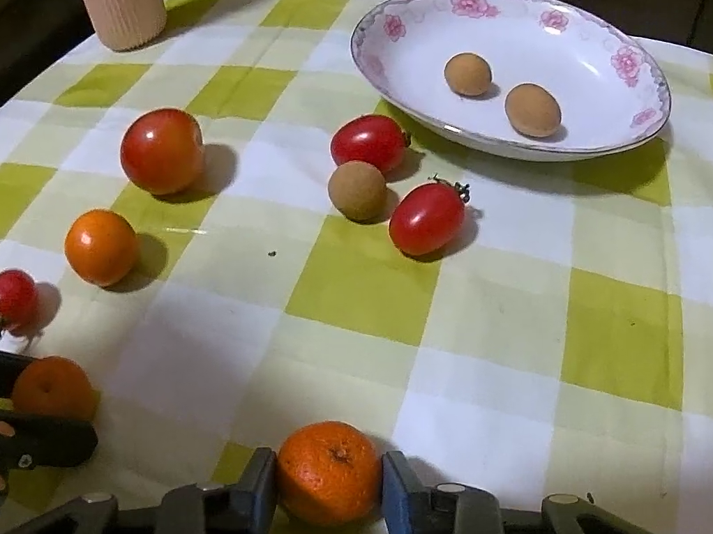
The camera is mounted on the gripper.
Would `dist(the large round red tomato @ 164,146) > dist(the orange fruit @ 330,469)` evaluate to true, with dist measured from the camera?
Yes.
Always grabbing the rightmost remaining item in view, which of the orange fruit @ 330,469 or the large round red tomato @ 164,146 gets picked second?
The large round red tomato.
Suppose a depth sensor read the large round red tomato @ 164,146 as exactly as far away as the orange fruit @ 330,469, and the reading for the orange fruit @ 330,469 was accurate. Was the reading for the large round red tomato @ 164,146 too low or too high?
Too low.
To put the large round red tomato @ 164,146 on the opposite side of the small tan round fruit @ 357,189 in the camera's view, should it be moved right or left?
Right.
For a loop over y counting down from height-1 in top-left-origin pixel coordinates, which is reached first, the orange fruit @ 330,469 or the large round red tomato @ 164,146?
The orange fruit.
